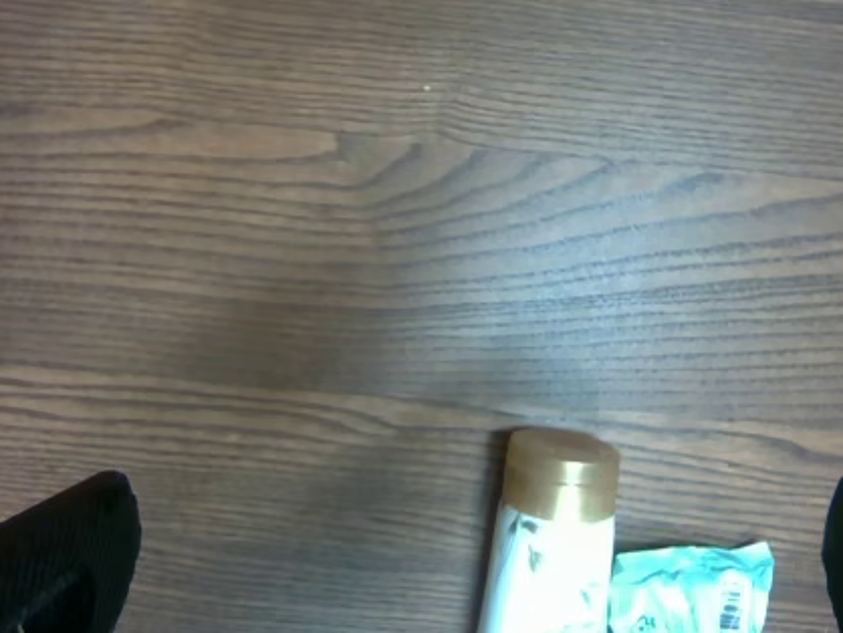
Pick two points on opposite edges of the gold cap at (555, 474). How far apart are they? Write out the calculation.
Actual size ≈ 4.4 cm
Endpoints: (507, 468), (615, 482)
Size in pixels = √((615 − 507)² + (482 − 468)²) = 109 px
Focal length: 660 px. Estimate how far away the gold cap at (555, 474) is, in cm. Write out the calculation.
Depth = focal length × actual size / size in pixels = 660 × 4.4 / 109 = 26.6 cm
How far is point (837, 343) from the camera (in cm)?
31.4
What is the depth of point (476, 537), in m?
0.302
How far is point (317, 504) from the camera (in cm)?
30.0
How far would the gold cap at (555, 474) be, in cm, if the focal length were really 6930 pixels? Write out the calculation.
Depth = focal length × actual size / size in pixels = 6930 × 4.4 / 109 = 279.7 cm
